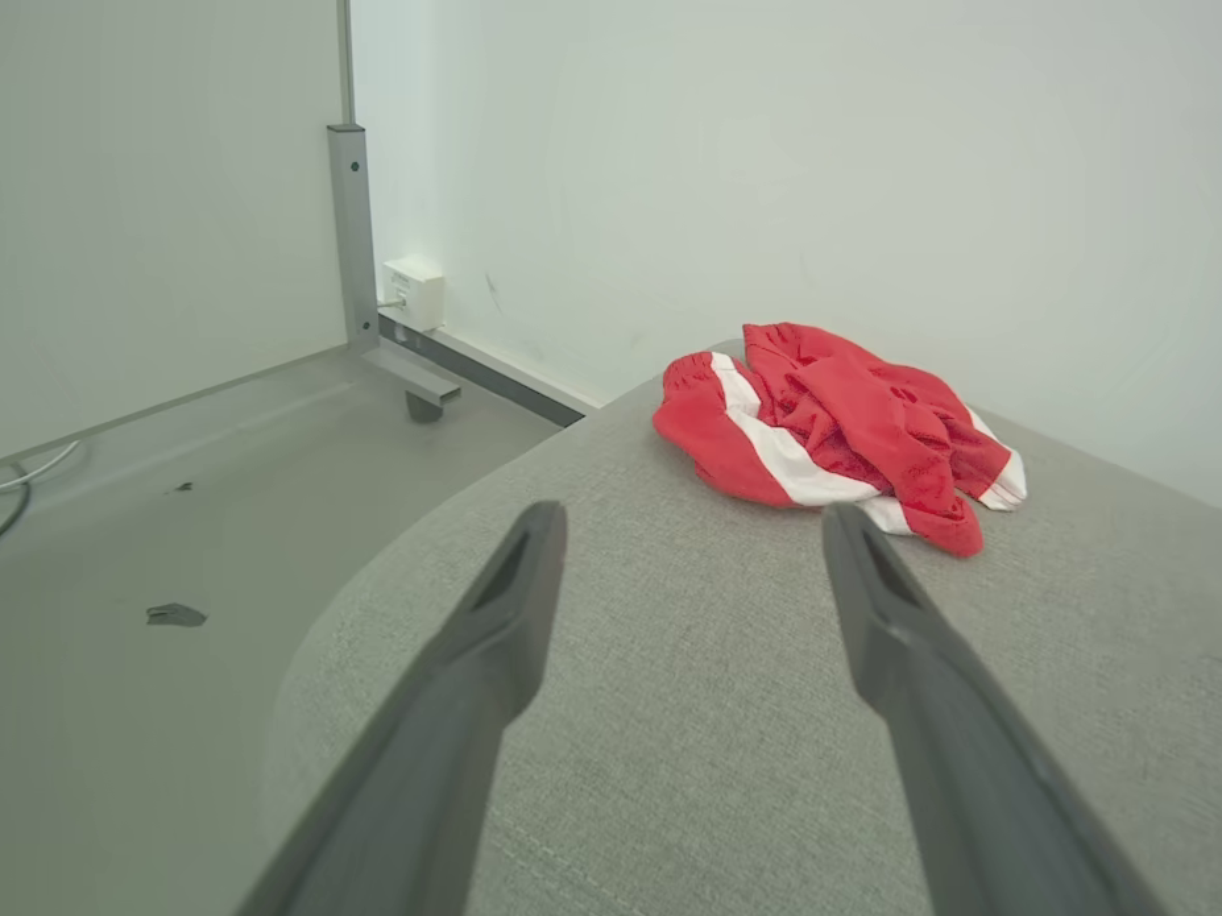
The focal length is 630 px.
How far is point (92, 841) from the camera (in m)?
0.41
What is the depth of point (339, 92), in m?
0.74
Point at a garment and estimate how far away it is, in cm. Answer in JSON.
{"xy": [816, 426], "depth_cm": 34.7}
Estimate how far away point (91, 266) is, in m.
0.60
